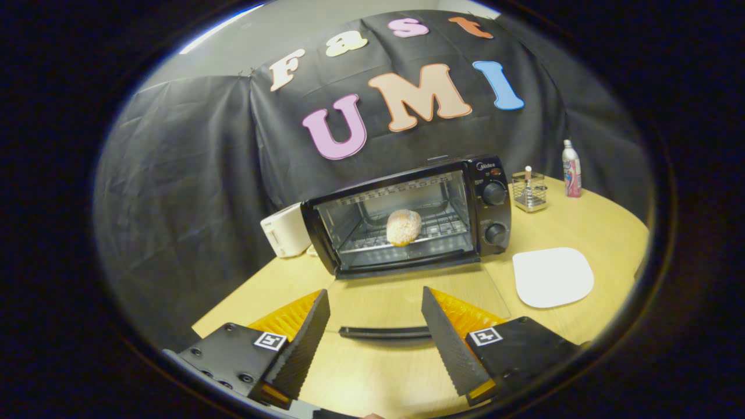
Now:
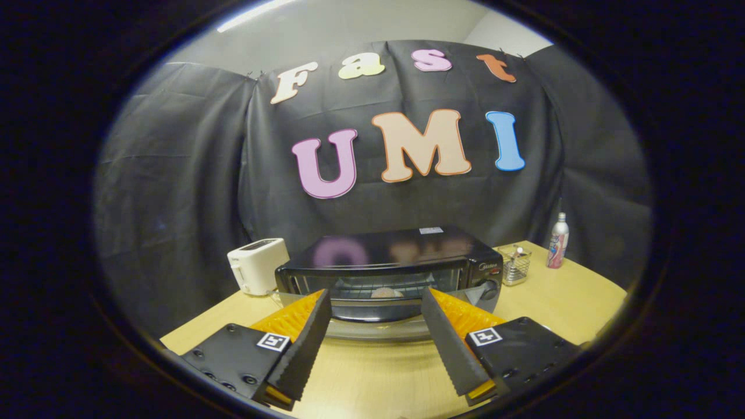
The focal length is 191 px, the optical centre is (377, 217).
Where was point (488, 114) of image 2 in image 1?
[474, 64]
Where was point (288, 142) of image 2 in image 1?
[297, 118]
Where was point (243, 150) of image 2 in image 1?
[257, 135]
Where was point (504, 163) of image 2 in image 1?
[503, 103]
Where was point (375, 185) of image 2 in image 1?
[385, 137]
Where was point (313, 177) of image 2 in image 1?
[327, 141]
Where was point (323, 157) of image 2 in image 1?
[333, 123]
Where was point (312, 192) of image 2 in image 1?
[330, 156]
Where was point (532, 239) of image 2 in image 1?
[550, 174]
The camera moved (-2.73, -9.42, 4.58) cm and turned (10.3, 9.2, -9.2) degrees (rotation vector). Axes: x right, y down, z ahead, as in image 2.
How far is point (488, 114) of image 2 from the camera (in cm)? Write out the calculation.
Match in image 1: (474, 64)
Lens distortion: too large to triangulate
Depth ≈ 59.9 cm
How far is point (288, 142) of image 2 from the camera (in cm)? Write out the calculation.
Match in image 1: (297, 118)
Lens distortion: too large to triangulate
Depth ≈ 75.2 cm
